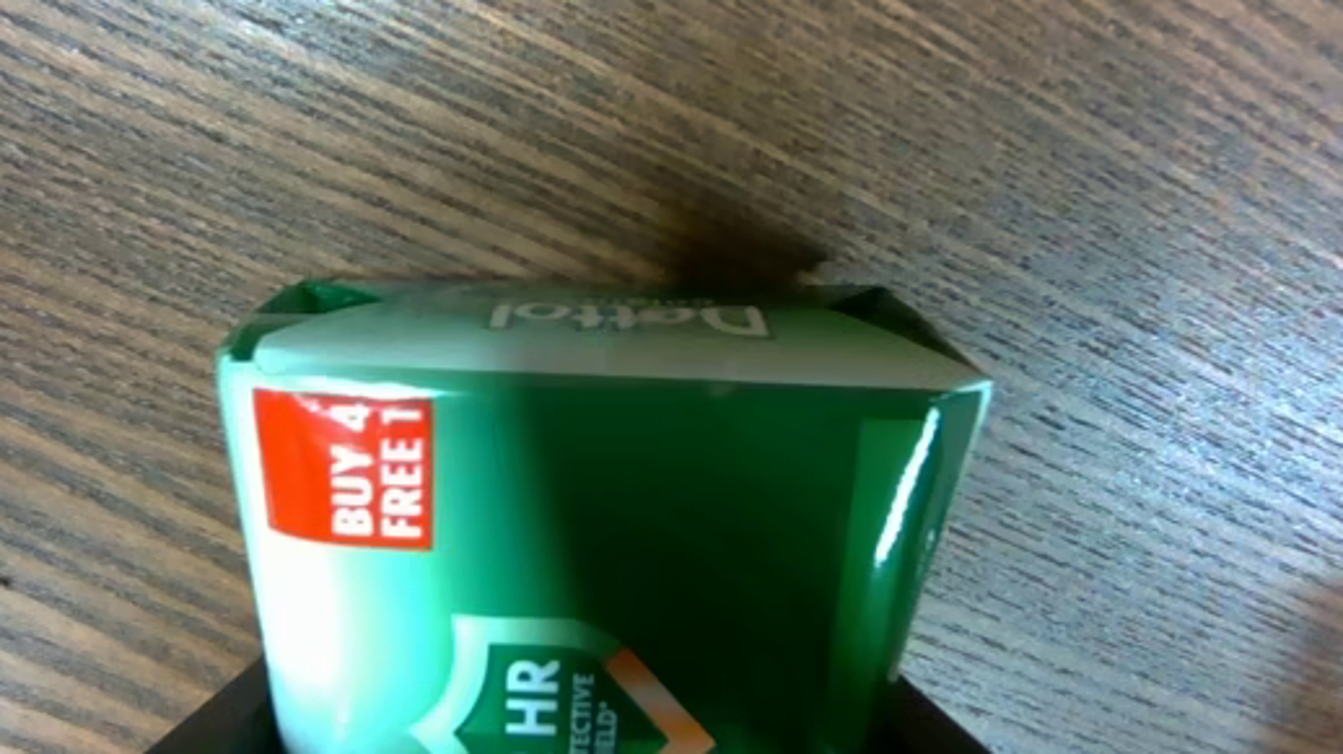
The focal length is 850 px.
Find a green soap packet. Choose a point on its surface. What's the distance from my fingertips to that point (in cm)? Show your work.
Where the fingertips would meet: pixel (567, 660), depth: about 9.5 cm
Green soap packet: pixel (595, 491), depth: about 5.9 cm
Forward = object depth - fingertip depth = 5.9 - 9.5 = -3.6 cm
Right of the fingertips: about 0.2 cm
Down from the fingertips: about -2.5 cm
Straight-line distance = sqrt(forward^2 + right^2 + down^2) = sqrt((-3.6)^2 + 0.2^2 + (-2.5)^2) = 4.4 cm
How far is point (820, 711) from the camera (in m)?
0.065
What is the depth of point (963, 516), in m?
0.094
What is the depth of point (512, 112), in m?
0.078
